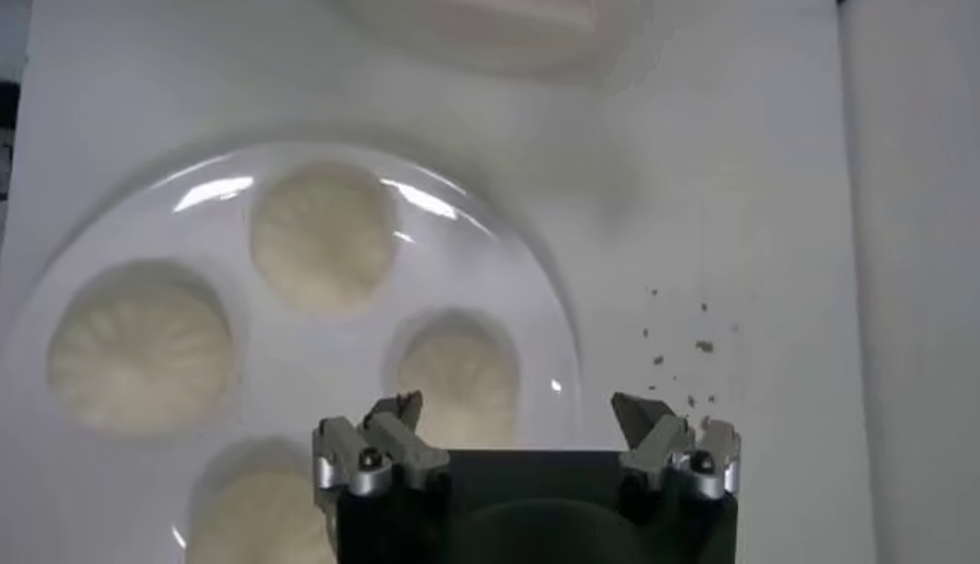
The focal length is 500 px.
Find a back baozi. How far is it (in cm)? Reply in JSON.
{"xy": [458, 376], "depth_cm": 32.0}
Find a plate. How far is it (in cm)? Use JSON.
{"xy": [536, 290], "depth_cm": 32.5}
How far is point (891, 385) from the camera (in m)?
0.392
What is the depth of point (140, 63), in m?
0.301
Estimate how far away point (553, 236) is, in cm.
34.9
